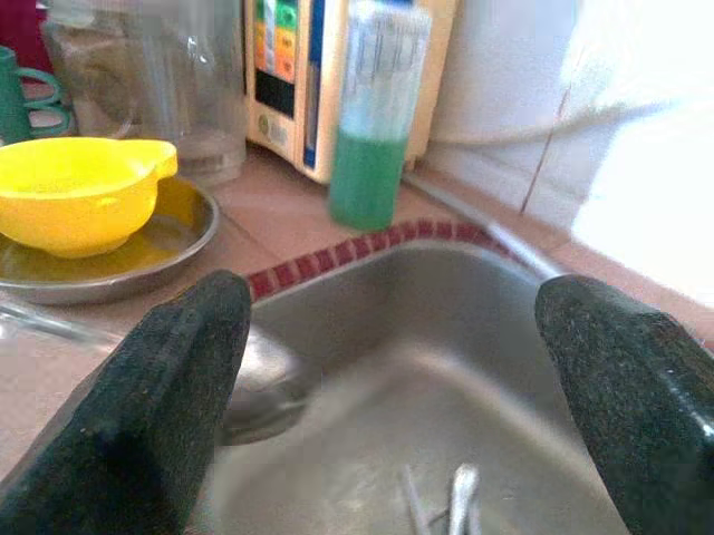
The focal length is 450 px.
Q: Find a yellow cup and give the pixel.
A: 77,196
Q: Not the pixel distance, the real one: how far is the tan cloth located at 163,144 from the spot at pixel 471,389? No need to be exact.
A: I don't see the tan cloth anywhere in the frame.
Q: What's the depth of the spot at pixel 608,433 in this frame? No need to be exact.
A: 7 cm.
